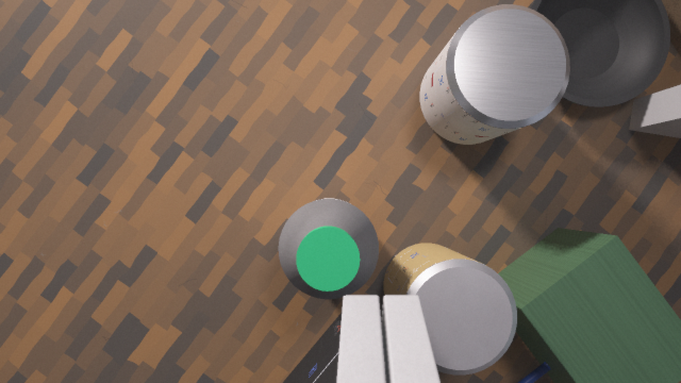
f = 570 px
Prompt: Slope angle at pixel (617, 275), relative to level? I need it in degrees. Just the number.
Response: 0

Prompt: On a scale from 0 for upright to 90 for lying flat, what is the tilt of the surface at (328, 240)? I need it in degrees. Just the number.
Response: 90

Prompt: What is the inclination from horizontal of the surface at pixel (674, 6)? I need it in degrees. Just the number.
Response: 90

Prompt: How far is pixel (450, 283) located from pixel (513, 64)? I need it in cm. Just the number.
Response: 13.3

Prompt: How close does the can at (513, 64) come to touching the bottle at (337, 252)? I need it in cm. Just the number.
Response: 8.5

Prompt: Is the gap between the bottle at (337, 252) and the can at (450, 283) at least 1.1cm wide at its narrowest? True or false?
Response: True

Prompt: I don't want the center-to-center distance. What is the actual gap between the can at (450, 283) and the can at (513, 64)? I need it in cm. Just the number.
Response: 7.9

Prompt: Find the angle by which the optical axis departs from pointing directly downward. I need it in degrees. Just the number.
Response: 1

